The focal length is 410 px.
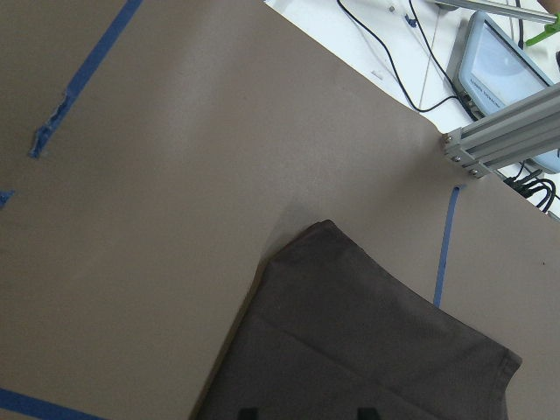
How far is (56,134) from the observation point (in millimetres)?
296

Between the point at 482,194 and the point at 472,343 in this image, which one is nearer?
the point at 472,343

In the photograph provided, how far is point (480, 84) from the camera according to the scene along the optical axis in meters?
0.72

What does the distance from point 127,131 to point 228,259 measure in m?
0.13

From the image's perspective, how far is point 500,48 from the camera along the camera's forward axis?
31.14 inches

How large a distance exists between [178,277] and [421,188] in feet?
0.98

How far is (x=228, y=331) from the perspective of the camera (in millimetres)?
323

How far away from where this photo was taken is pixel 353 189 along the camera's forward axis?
421 millimetres

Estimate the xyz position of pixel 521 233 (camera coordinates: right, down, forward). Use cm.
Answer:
(32.4, 2.8, 54.6)

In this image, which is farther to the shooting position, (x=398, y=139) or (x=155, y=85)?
(x=398, y=139)

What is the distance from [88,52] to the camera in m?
0.32

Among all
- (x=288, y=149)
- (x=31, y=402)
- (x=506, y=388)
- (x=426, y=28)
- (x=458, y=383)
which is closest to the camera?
(x=31, y=402)

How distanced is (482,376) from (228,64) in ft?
1.39

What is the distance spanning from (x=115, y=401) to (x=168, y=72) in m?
0.26

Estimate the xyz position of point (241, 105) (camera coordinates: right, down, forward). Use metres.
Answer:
(-0.037, -0.100, 0.379)

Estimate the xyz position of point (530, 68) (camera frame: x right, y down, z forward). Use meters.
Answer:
(0.511, -0.293, 0.827)

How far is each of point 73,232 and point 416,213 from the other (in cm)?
34.3

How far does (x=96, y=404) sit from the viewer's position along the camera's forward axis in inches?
10.58

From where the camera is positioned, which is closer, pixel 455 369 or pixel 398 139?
pixel 455 369

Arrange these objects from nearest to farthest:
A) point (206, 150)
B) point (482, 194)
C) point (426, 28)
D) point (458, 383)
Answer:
1. point (206, 150)
2. point (458, 383)
3. point (482, 194)
4. point (426, 28)

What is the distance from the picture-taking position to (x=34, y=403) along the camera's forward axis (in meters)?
0.25

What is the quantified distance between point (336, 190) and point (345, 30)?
0.34 metres

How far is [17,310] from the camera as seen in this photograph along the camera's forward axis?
0.854 ft
